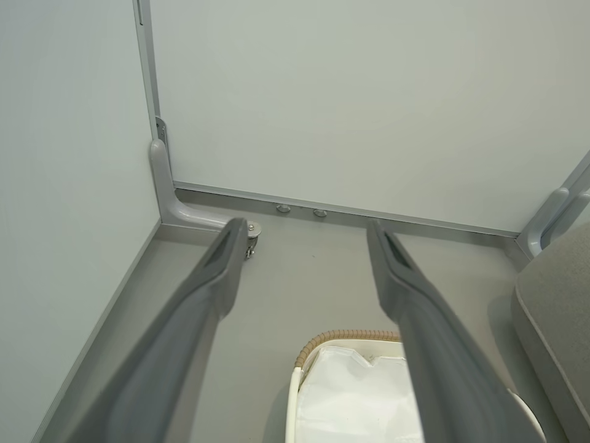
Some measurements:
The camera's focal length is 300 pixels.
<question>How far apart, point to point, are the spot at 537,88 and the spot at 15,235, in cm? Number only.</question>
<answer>85.3</answer>
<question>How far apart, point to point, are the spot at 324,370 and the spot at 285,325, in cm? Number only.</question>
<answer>17.4</answer>
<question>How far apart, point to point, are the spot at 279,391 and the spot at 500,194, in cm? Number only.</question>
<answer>69.0</answer>
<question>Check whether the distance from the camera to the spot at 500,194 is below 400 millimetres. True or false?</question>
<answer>False.</answer>
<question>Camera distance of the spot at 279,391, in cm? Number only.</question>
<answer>49.9</answer>
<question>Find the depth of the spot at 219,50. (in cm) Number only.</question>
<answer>53.9</answer>
